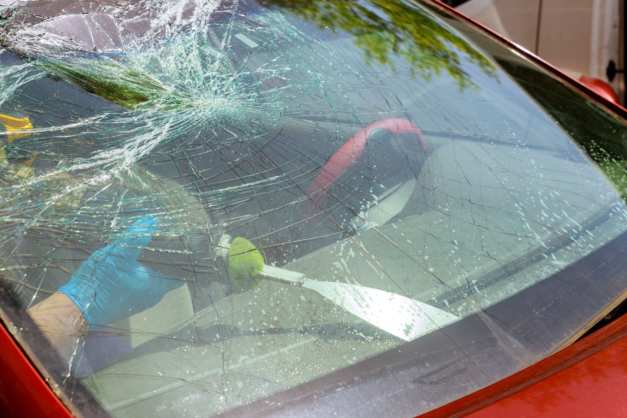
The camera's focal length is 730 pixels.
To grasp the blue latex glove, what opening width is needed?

Maybe 110 millimetres.

